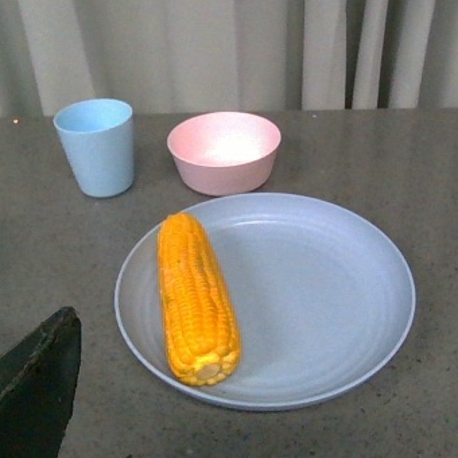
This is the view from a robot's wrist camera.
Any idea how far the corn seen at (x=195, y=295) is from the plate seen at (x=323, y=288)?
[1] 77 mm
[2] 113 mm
2
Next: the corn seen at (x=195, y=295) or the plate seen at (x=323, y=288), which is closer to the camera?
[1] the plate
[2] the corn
2
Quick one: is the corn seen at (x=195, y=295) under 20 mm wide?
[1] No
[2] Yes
1
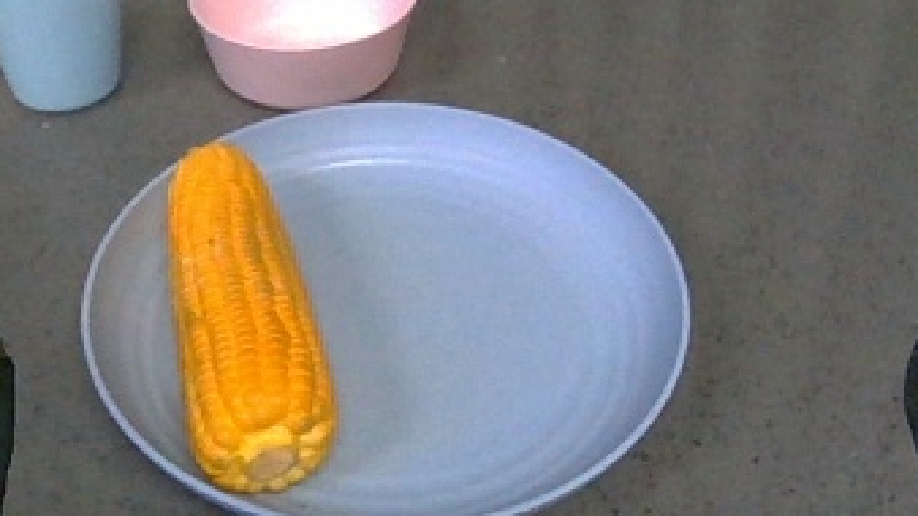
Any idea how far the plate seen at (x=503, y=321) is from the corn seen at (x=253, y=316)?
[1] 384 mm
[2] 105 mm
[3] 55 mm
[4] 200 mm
2
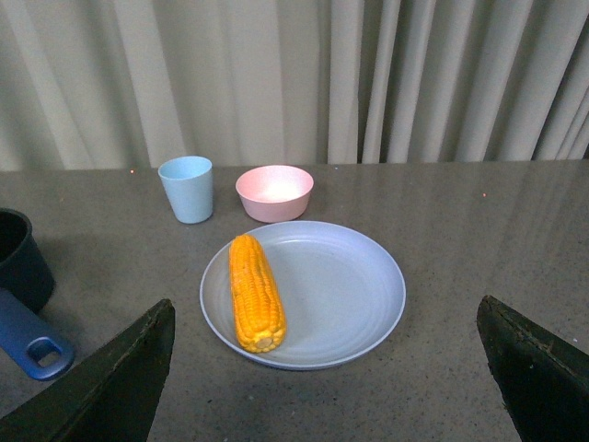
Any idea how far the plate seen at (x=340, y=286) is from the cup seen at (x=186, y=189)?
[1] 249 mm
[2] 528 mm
1
